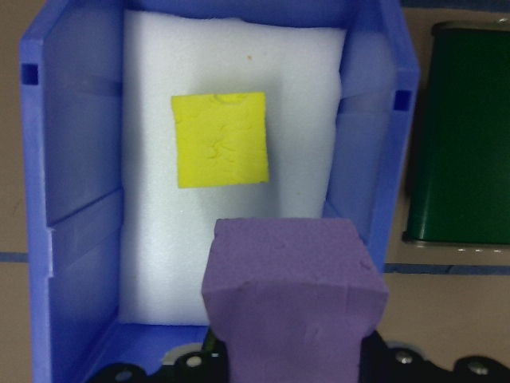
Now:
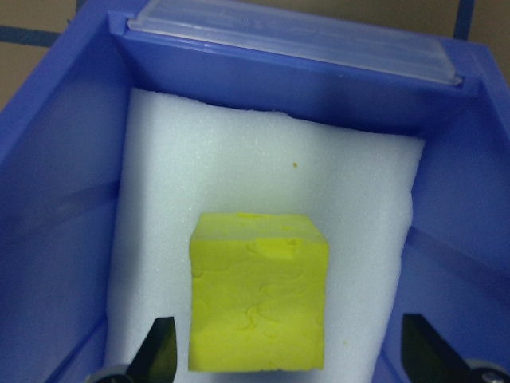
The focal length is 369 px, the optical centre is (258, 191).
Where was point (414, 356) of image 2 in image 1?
on the gripper
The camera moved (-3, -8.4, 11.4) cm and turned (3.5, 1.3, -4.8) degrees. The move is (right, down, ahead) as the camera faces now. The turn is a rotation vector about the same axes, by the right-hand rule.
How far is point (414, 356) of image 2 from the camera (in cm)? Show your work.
In image 1: it moves with the camera, so can't triangulate
Depth ≈ 11.9 cm
